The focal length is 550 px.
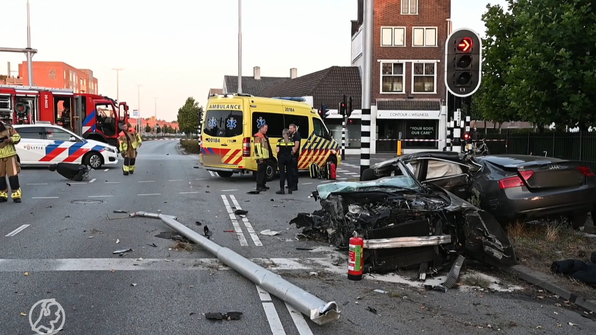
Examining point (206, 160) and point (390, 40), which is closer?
point (206, 160)

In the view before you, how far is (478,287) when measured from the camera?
574cm

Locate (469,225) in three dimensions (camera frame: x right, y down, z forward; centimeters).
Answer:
(191, 65, 613)

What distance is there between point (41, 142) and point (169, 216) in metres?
12.5

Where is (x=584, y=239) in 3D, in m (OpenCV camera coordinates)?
(3.95, 1.00, 7.57)

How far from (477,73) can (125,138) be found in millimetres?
12117

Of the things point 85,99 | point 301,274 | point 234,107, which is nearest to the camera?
point 301,274

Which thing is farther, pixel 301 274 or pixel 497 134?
pixel 497 134

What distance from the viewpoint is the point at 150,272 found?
6.12 meters

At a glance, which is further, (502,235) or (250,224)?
(250,224)

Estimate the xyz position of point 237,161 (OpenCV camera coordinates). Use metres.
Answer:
(-1.80, -0.16, 16.35)

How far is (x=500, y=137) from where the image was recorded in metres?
30.7

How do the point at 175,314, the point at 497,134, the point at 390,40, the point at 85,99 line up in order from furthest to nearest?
the point at 390,40, the point at 497,134, the point at 85,99, the point at 175,314

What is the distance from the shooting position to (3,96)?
969 inches

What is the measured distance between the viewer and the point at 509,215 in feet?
24.4

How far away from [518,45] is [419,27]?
1914 cm

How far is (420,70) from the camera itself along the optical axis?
39.4m

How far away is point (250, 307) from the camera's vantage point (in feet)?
16.2

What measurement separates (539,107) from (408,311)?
576 inches

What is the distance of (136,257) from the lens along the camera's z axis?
6773 mm

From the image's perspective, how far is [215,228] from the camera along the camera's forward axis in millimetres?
9017

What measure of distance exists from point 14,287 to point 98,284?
777 millimetres

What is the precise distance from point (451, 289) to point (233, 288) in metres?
2.23
